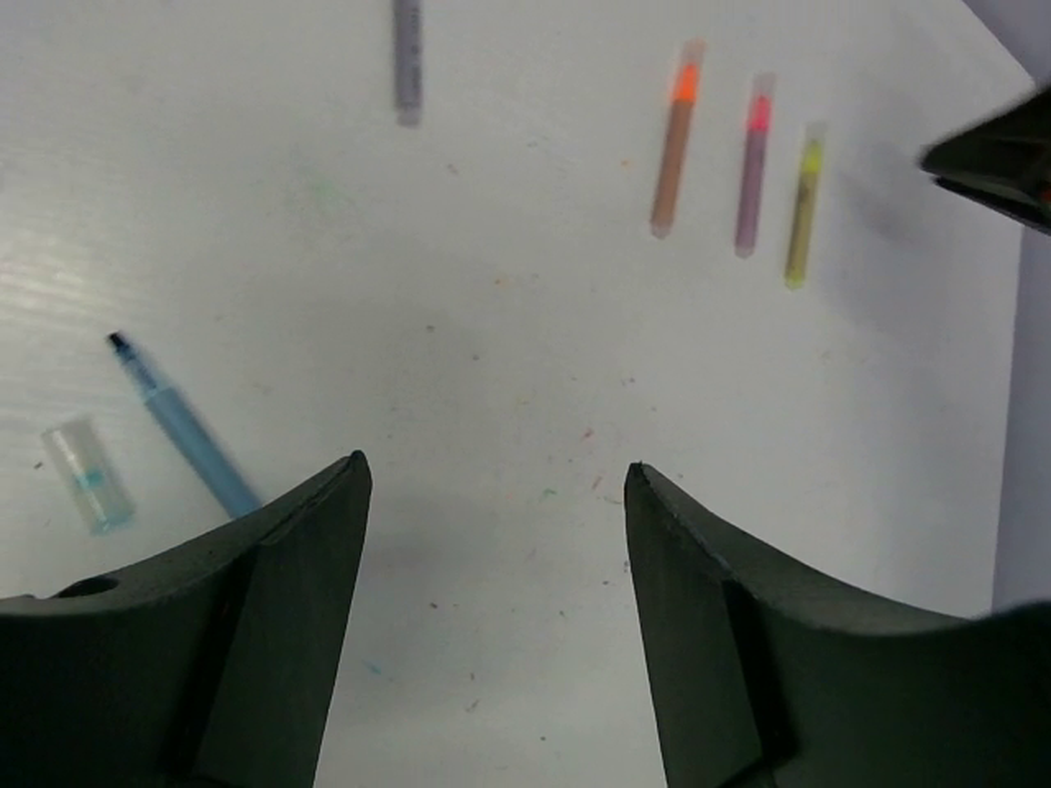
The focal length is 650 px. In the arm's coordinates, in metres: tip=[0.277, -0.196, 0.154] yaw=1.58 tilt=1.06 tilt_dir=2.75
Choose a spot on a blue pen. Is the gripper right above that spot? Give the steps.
Blue pen: at (161, 398)
Where the gripper would land: (315, 452)
Error right in the picture ≈ -0.057 m
Error up in the picture ≈ 0.020 m
Picture right, in the arm's axes = (cos(yaw), sin(yaw)) = (cos(1.58), sin(1.58)) = (-0.009, 1.000)
Picture up, in the arm's axes = (-sin(yaw), cos(yaw)) = (-1.000, -0.009)
Move = error right × picture right + error up × picture up = -0.057 × (-0.009, 1.000) + 0.020 × (-1.000, -0.009) = (-0.019, -0.057) m
Target = tip + move = (0.277, -0.196) + (-0.019, -0.057) = (0.258, -0.253) m
Length of the move = √((-0.019)² + (-0.057)²) = 0.060 m
Lined up (within 0.02 m)? 0.060 ≥ 0.02, so no
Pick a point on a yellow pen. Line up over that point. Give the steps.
Yellow pen: at (812, 164)
Where the gripper would land: (315, 452)
Error right in the picture ≈ 0.331 m
Error up in the picture ≈ 0.198 m
Picture right, in the arm's axes = (cos(yaw), sin(yaw)) = (cos(1.58), sin(1.58)) = (-0.009, 1.000)
Picture up, in the arm's axes = (-sin(yaw), cos(yaw)) = (-1.000, -0.009)
Move = error right × picture right + error up × picture up = 0.331 × (-0.009, 1.000) + 0.198 × (-1.000, -0.009) = (-0.201, 0.329) m
Target = tip + move = (0.277, -0.196) + (-0.201, 0.329) = (0.076, 0.133) m
Length of the move = √((-0.201)² + 0.329²) = 0.386 m
Lined up to begin with (within 0.02 m)? 0.386 ≥ 0.02, so no
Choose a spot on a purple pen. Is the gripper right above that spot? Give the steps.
Purple pen: at (761, 110)
Where the gripper would land: (315, 452)
Error right in the picture ≈ 0.272 m
Error up in the picture ≈ 0.219 m
Picture right, in the arm's axes = (cos(yaw), sin(yaw)) = (cos(1.58), sin(1.58)) = (-0.009, 1.000)
Picture up, in the arm's axes = (-sin(yaw), cos(yaw)) = (-1.000, -0.009)
Move = error right × picture right + error up × picture up = 0.272 × (-0.009, 1.000) + 0.219 × (-1.000, -0.009) = (-0.221, 0.270) m
Target = tip + move = (0.277, -0.196) + (-0.221, 0.270) = (0.056, 0.074) m
Length of the move = √((-0.221)² + 0.270²) = 0.349 m
Lined up (within 0.02 m)? 0.349 ≥ 0.02, so no
